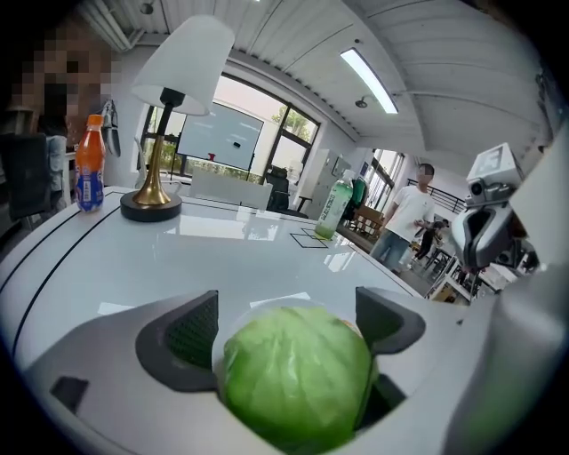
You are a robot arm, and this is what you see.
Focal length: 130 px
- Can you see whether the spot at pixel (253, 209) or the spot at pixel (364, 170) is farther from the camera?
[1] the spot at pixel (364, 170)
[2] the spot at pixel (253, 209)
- 1
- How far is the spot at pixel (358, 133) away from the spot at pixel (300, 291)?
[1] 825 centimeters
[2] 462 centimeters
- 2
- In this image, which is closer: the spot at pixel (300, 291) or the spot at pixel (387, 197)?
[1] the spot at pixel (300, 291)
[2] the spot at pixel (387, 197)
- 1
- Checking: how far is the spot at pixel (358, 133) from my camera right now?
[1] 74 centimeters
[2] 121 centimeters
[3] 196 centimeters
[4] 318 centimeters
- 4
